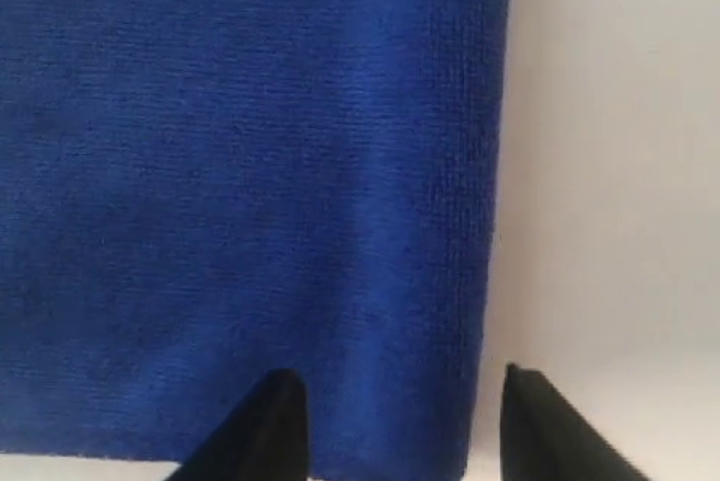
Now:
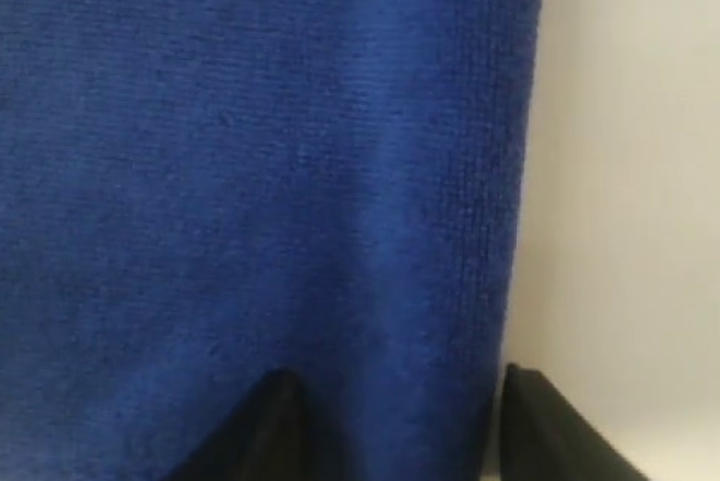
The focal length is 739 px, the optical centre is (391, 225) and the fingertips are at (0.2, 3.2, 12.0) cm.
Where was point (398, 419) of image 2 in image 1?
[395, 385]
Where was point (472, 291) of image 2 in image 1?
[456, 268]
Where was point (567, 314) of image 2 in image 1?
[548, 274]
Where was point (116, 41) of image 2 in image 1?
[145, 66]
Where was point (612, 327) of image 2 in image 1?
[589, 285]
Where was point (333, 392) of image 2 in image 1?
[337, 364]
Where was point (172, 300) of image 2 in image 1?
[196, 287]
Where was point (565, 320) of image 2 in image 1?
[547, 280]
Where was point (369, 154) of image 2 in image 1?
[363, 154]
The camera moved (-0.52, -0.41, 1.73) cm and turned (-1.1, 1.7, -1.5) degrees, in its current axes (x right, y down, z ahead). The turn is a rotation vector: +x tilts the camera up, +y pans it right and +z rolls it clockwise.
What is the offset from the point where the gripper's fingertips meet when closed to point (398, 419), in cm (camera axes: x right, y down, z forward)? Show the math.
Same point in image 1: (395, 385)
Lens distortion: small
Corrected for the turn = (395, 385) rotated by (1.1, -1.7, 1.5) degrees = (369, 370)
Shift in y = 370 - 419 = -49 px
Pixels from centre = 370 - 225 = 145 px
Depth = (focal length * move down - pixels from centre * move ahead) / shift = (739 * (-0.41) - 145 * 1.73) / (-49) = (-302.99 - 250.85) / (-49) = -553.84 / (-49) = 11.3 cm
Right of the camera = (x - centre x) * depth / focal length = (398 - 391) * 11.3 / 739 = 0.1 cm
Down from the camera = (y - centre y) * depth / focal length = (419 - 225) * 11.3 / 739 = 3.0 cm
Offset = (right, down, depth) - fingertips = (0.1, 3.0, 11.3) - (0.2, 3.2, 12.0) = (-0.1, -0.2, -0.7) cm
Would closing now pinch that exact spot? yes
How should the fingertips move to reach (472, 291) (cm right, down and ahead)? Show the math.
Same point in image 1: (456, 268)
Lens distortion: small
Corrected for the turn = (456, 268) rotated by (1.1, -1.7, 1.5) degrees = (433, 255)
Shift in x = 433 - 472 = -39 px
Pixels from centre = 433 - 391 = 42 px
Depth = (focal length * move right - pixels from centre * move ahead) / shift = (739 * (-0.52) - 42 * 1.73) / (-39) = (-384.28 - 72.66) / (-39) = -456.94 / (-39) = 11.7 cm
Right of the camera = (x - centre x) * depth / focal length = (472 - 391) * 11.7 / 739 = 1.3 cm
Down from the camera = (y - centre y) * depth / focal length = (291 - 225) * 11.7 / 739 = 1.0 cm
Offset = (right, down, depth) - fingertips = (1.3, 1.0, 11.7) - (0.2, 3.2, 12.0) = (1.1, -2.2, -0.3) cm
Would closing now pinch that exact spot? no
